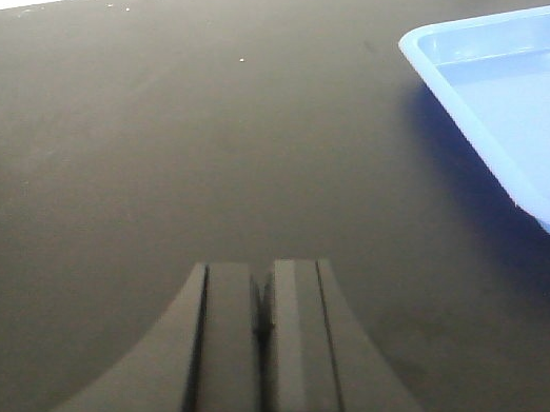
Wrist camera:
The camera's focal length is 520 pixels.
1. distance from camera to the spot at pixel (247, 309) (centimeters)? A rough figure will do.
10 cm
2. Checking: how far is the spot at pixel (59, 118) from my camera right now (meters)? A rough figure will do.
0.46 m
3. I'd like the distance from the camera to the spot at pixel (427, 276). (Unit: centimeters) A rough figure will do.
27 cm
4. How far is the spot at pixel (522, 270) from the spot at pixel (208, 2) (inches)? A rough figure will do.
21 in
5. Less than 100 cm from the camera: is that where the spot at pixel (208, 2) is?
yes
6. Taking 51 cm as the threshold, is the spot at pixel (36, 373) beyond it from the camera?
no
